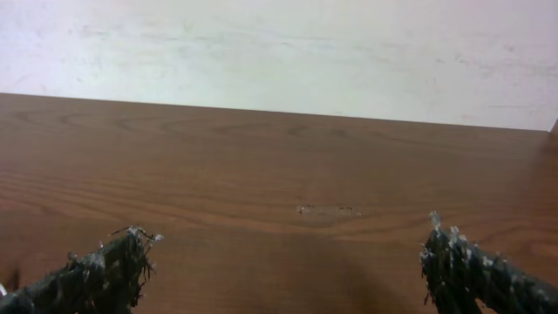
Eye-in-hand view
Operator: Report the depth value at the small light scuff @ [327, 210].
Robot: 14.2 in
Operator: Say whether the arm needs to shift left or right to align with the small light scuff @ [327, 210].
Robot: Right
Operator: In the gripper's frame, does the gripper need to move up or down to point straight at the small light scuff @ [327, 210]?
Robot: Down
